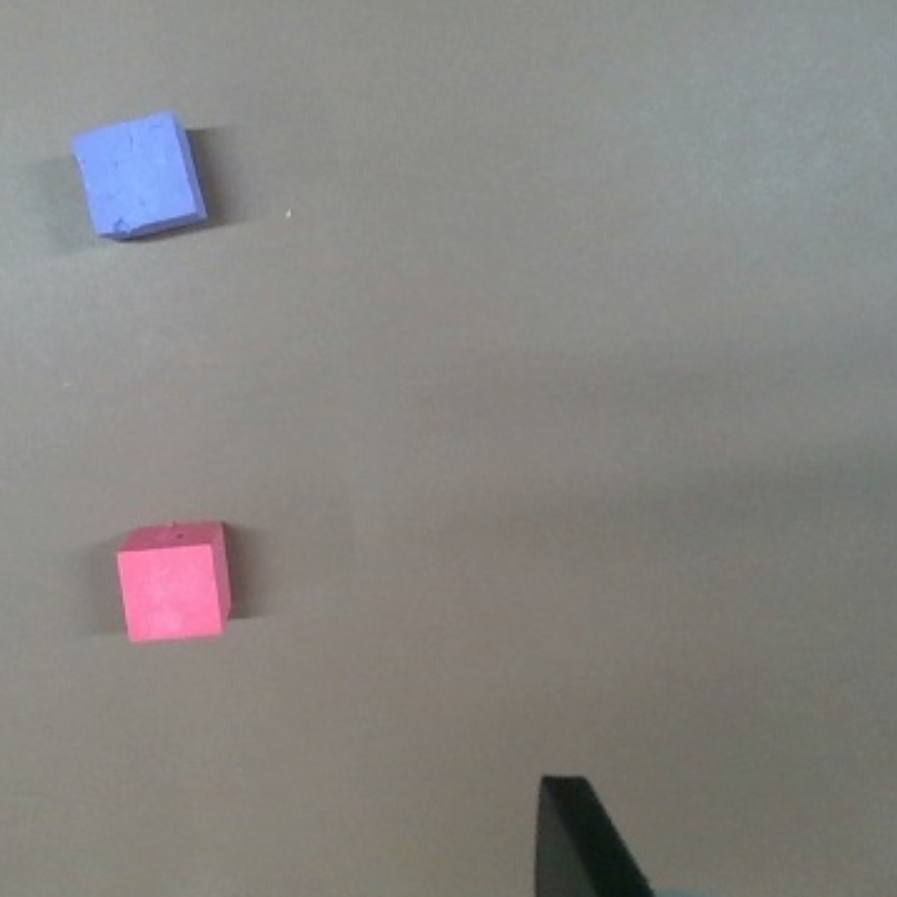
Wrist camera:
Q1. Is the target, the red-pink cube, left or right of where the fingers are?
A1. left

Q2. Looking at this photo, what's the depth of the red-pink cube (cm)?
A2. approx. 60.6cm

